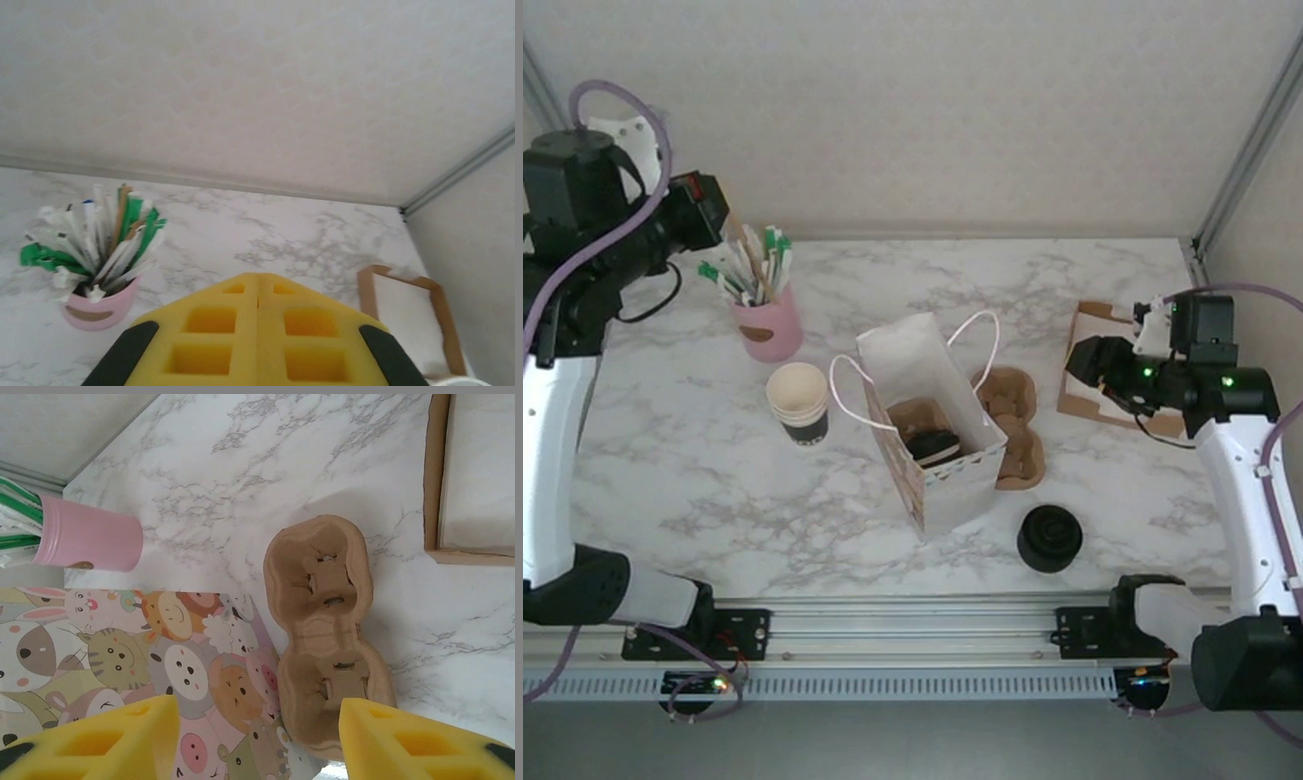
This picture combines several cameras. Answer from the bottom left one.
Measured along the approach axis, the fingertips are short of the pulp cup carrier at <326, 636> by 166 mm.
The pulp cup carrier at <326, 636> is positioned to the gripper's right.
